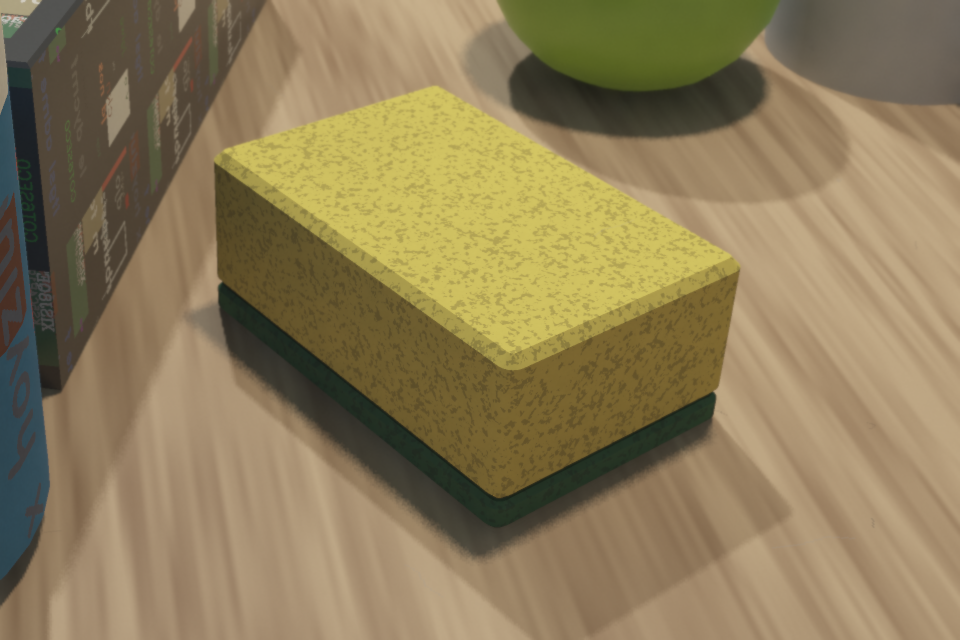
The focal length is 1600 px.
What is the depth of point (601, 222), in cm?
30.4
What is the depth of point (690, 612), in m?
0.270
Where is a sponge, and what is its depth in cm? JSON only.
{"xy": [472, 296], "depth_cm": 27.9}
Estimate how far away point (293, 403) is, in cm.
31.2
